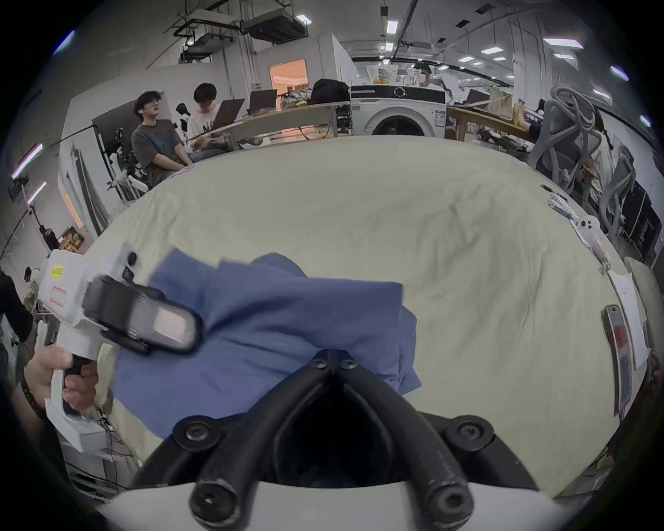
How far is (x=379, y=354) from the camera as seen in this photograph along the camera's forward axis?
0.359 feet

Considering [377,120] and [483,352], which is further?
[377,120]

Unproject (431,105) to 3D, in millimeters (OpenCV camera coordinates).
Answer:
(585, -941, 798)

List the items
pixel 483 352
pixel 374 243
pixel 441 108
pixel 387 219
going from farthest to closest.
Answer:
pixel 441 108
pixel 387 219
pixel 374 243
pixel 483 352

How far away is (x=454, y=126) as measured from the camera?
860 millimetres

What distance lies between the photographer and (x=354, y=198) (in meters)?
0.29

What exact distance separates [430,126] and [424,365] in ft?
4.34

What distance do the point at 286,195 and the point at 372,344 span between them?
0.29 metres

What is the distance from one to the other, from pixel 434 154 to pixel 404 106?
718mm

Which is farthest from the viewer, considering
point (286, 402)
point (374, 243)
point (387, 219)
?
point (387, 219)

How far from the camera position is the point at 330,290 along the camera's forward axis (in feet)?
0.41

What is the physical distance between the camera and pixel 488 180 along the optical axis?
327 mm

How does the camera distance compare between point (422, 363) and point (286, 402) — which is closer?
point (286, 402)

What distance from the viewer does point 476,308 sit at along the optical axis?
14.0cm

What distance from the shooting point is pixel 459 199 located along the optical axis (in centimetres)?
26.6

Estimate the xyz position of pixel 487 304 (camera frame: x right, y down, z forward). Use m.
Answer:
(0.142, 0.035, 0.140)

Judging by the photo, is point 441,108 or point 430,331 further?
point 441,108

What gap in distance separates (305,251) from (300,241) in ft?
0.07

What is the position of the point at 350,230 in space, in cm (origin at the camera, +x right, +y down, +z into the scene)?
(2.2, -4.3, 23.2)

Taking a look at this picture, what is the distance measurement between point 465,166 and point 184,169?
4.414ft

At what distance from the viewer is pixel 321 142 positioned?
0.69 m

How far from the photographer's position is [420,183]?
1.023 ft

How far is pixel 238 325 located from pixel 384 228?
7.33 inches
